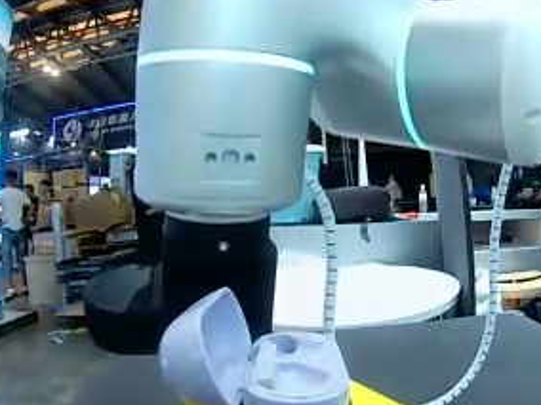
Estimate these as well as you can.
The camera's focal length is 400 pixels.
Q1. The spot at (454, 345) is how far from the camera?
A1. 509 mm.

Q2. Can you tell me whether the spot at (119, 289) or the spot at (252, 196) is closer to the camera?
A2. The spot at (252, 196).

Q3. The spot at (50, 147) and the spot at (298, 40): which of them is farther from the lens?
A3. The spot at (50, 147).

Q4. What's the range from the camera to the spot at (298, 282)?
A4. 1134 mm.

